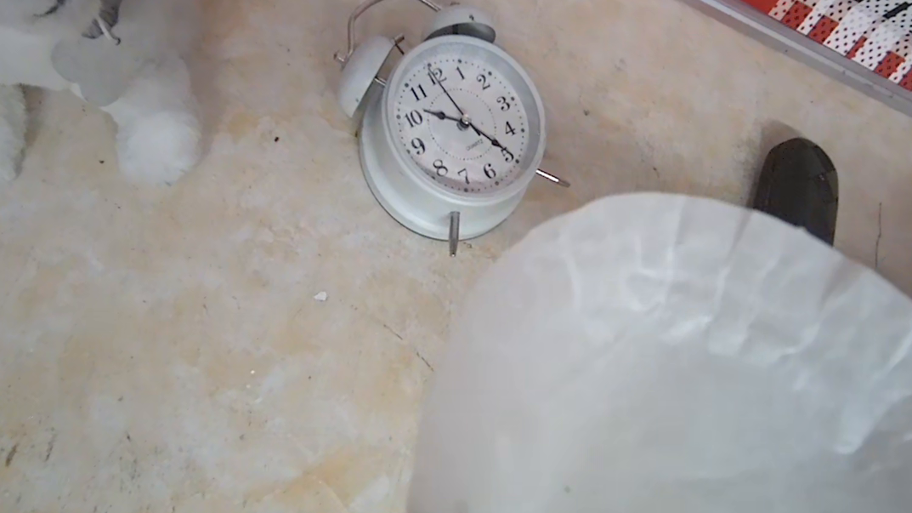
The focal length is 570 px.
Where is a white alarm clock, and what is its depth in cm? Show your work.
Pixel: (454, 124)
Endpoints: (360, 157), (517, 62)
Size in pixels = √((517 − 360)² + (157 − 62)²) = 184 px
Actual size ≈ 11.3 cm
Distance = focal length × actual size ÷ size in pixels = 570 × 11.3 ÷ 184 = 35.0 cm
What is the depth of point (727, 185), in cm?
45.3
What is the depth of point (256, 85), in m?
0.362
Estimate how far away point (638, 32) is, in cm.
46.4
